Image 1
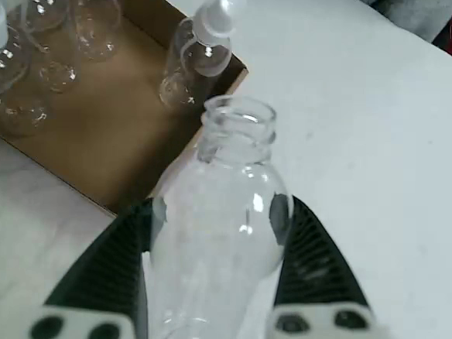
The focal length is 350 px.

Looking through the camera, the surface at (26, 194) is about 27 centimeters away.
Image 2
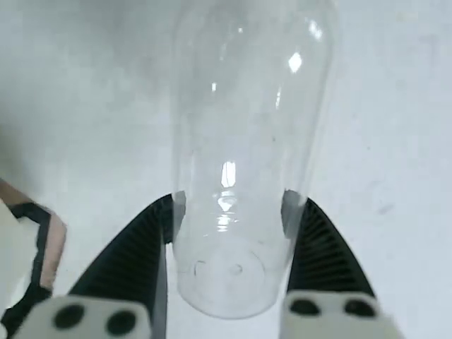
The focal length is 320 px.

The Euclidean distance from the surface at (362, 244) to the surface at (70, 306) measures 21 centimeters.
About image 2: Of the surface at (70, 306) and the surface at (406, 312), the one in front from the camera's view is the surface at (70, 306).
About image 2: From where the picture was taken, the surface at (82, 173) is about 21 centimeters away.
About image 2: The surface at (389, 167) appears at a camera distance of 21 centimeters.
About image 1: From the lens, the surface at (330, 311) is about 8 centimeters away.
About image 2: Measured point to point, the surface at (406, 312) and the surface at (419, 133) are 15 centimeters apart.
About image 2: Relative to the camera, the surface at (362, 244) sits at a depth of 23 centimeters.
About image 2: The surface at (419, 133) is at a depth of 21 centimeters.
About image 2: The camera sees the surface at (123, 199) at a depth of 21 centimeters.
